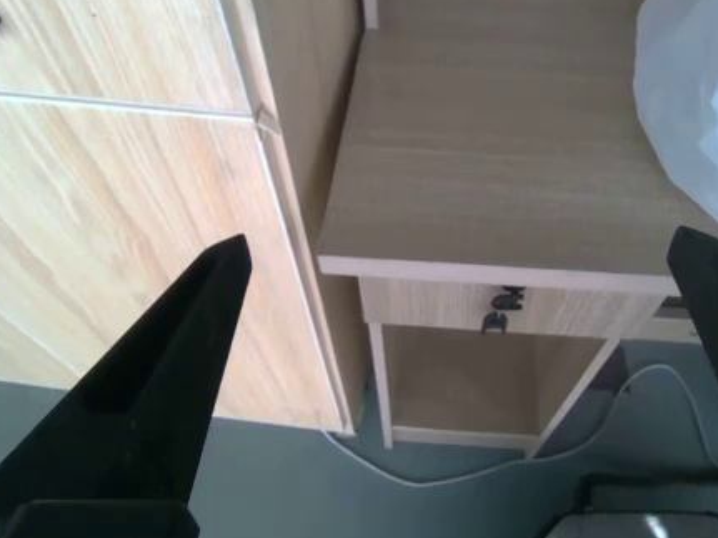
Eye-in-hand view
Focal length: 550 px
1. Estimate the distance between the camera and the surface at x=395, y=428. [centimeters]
101.5cm
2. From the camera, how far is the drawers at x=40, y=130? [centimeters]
47.6cm
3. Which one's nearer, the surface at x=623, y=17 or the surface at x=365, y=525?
the surface at x=623, y=17
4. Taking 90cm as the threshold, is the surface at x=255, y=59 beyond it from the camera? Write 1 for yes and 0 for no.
0
